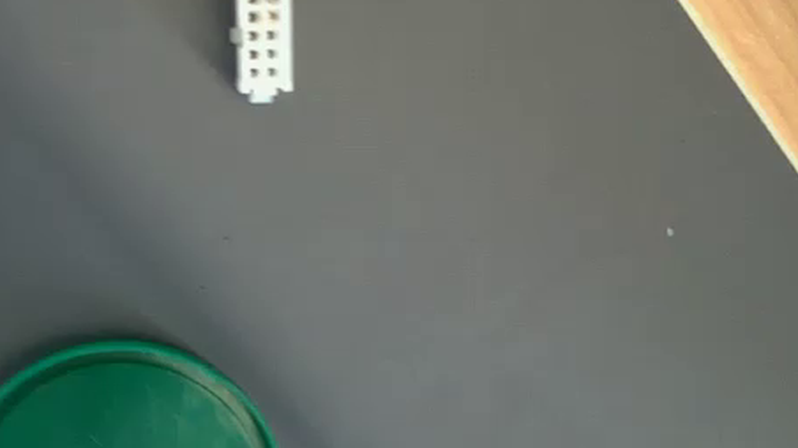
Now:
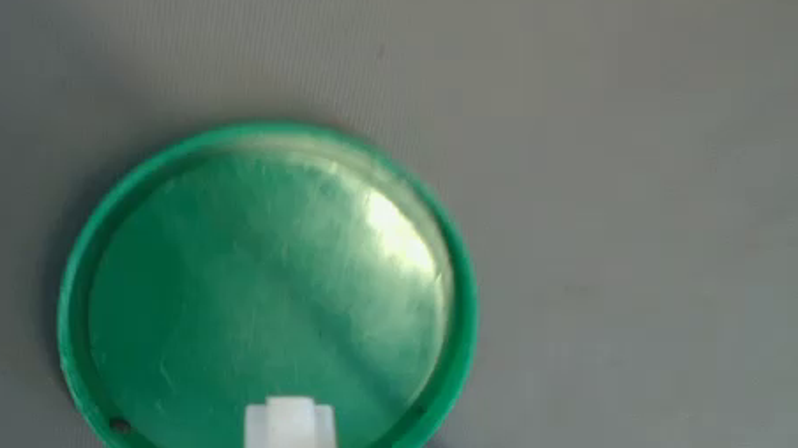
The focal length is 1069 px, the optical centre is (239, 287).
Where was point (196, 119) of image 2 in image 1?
[61, 340]
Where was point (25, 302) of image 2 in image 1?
out of view
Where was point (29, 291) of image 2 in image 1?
out of view
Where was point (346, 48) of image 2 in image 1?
[175, 287]
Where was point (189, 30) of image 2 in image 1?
[54, 276]
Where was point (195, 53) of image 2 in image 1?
[59, 292]
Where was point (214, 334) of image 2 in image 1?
out of view
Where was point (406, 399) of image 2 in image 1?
out of view
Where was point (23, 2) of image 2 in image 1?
out of view
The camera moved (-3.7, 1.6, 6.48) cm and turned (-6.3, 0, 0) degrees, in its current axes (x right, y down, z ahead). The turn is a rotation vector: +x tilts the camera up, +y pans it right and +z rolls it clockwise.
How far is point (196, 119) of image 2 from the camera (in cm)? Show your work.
Match in image 1: (61, 340)
Lens distortion: small
Without the rotation = (61, 340) rotated by (6.3, 0, 0) degrees = (61, 222)
Parallax in x = 61 - 196 = -135 px
Pixels from centre = 61 - 239 = -178 px
Depth = (focal length * move right - pixels from centre * move ahead) / parallax = (1069 * (-3.7) - (-178) * 6.48) / (-135) = (-3955.3 - (-1153.44)) / (-135) = -2801.86 / (-135) = 20.8 cm
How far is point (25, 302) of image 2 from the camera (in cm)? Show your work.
Match in image 1: out of view, so can't triangulate
Depth: about 21.6 cm
